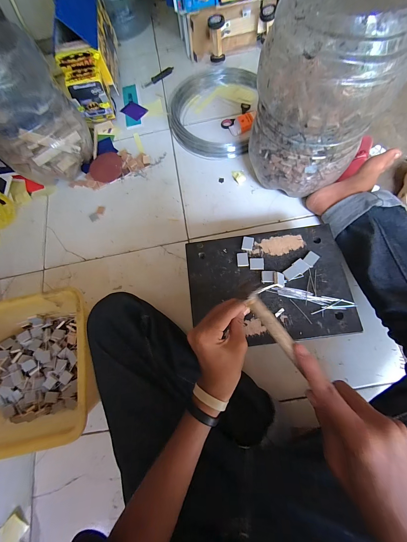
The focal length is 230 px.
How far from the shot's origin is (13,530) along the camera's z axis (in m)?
0.442

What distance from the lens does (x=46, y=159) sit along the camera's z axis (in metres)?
0.580

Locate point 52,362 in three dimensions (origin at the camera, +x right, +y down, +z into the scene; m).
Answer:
(-0.323, 0.197, 0.490)

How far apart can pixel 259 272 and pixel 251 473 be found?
301 millimetres

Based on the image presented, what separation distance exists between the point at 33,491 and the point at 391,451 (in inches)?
24.95

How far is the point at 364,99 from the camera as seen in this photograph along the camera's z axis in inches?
13.54

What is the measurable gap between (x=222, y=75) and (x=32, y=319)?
2.759 feet

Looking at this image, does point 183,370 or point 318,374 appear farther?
point 183,370

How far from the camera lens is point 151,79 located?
2.572 ft

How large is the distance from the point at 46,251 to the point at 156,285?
322 millimetres

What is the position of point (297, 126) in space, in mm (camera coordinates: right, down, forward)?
(168, -259, 408)

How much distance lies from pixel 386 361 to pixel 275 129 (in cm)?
52.0

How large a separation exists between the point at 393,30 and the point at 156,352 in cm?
57.2

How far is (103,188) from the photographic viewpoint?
66.6 centimetres

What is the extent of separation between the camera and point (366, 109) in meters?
0.360

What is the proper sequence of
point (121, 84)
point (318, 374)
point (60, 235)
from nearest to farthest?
point (318, 374), point (60, 235), point (121, 84)

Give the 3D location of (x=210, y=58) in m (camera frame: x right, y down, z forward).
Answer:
(0.023, -0.725, 0.780)

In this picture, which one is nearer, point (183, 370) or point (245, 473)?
point (245, 473)

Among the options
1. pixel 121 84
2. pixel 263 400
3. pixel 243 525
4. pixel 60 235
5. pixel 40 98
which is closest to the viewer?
pixel 243 525

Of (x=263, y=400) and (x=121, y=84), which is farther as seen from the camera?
(x=121, y=84)

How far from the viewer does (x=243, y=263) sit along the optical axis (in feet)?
1.379

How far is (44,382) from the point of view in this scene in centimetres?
47.6

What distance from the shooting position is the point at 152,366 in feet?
1.305
